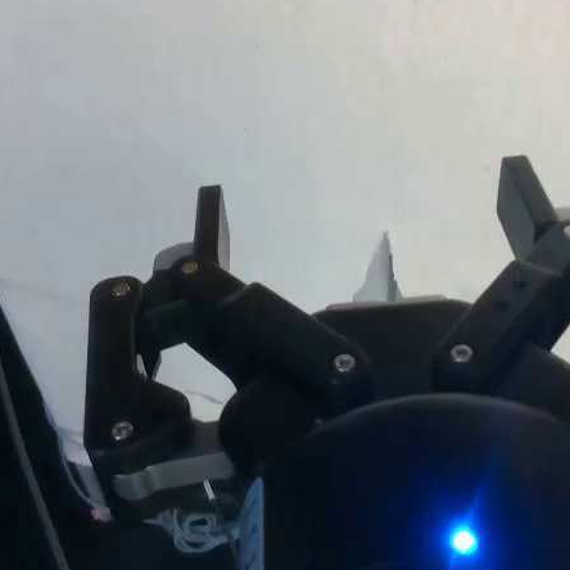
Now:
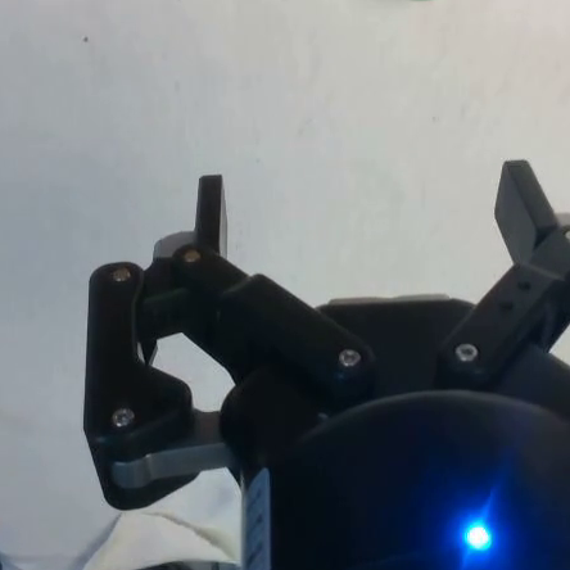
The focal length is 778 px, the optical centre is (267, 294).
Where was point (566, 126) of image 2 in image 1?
[539, 4]
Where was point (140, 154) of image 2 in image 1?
[155, 40]
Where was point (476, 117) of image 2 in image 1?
out of view
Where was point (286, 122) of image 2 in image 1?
[281, 6]
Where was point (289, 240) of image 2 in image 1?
[292, 122]
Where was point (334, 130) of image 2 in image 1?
[324, 12]
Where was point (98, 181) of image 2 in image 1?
[120, 67]
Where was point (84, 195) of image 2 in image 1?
[109, 80]
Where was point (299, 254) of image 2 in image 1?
[302, 136]
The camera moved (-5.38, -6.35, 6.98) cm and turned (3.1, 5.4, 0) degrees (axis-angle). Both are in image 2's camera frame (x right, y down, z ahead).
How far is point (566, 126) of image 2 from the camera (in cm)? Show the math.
Match in image 1: (539, 4)
Lens distortion: small
Corrected for the turn = (539, 4) rotated by (-3.1, -5.4, 0) degrees = (455, 58)
Shift in x = 455 - 566 = -111 px
Pixels from centre = 455 - 267 = 188 px
Depth = (focal length · move right - pixels from centre · move ahead) / shift = (778 · (-5.38) - 188 · 6.98) / (-111) = (-4185.64 - 1312.24) / (-111) = -5497.88 / (-111) = 49.5 cm
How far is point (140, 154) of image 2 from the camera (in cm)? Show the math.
Match in image 1: (155, 40)
Lens distortion: small
Corrected for the turn = (155, 40) rotated by (-3.1, -5.4, 0) degrees = (81, 82)
Shift in y = 82 - 154 = -72 px
Pixels from centre = 82 - 294 = -212 px
Depth = (focal length · move down - pixels from centre · move ahead) / shift = (778 · (-6.35) - (-212) · 6.98) / (-72) = (-4940.3 - (-1479.76)) / (-72) = -3460.54 / (-72) = 48.1 cm
